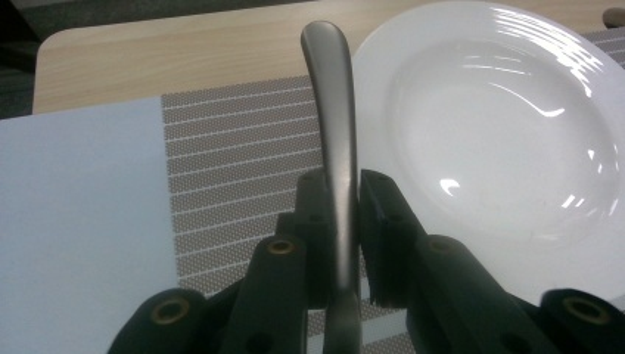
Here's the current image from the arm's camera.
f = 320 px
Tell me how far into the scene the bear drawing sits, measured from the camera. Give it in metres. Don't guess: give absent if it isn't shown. absent
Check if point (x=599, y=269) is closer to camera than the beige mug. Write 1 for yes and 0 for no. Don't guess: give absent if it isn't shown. absent
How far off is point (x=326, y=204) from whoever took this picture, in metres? 0.086 metres
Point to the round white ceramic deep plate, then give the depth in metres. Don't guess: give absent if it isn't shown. (x=507, y=133), 0.224 metres
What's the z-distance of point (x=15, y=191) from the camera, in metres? 0.188 metres
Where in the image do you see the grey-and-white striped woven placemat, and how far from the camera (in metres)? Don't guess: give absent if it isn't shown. (x=227, y=170), 0.204 metres
